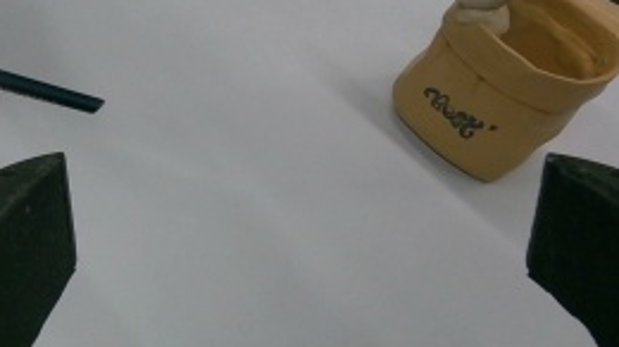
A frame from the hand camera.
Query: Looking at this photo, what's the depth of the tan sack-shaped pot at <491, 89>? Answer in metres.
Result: 0.23m
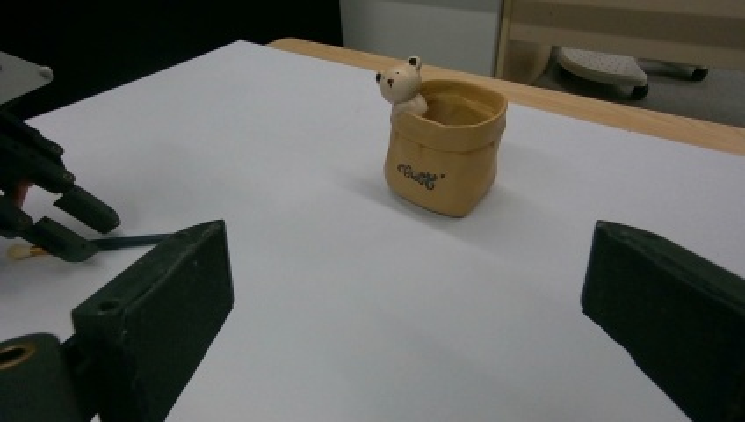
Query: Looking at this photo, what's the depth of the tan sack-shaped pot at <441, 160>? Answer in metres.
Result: 0.25m
